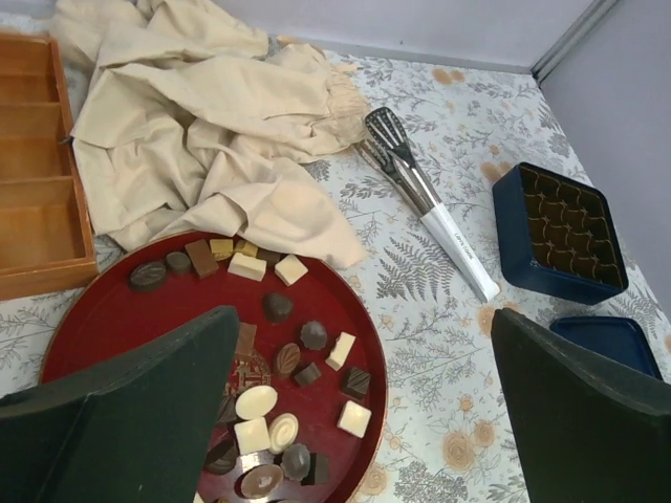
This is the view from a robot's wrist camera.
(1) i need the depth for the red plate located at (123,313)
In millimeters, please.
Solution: 425
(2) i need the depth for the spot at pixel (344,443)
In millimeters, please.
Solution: 438
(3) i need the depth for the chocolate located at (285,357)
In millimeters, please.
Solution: 442
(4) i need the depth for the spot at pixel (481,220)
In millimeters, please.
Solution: 654
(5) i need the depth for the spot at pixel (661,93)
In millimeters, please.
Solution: 738
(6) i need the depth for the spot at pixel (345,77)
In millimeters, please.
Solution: 616
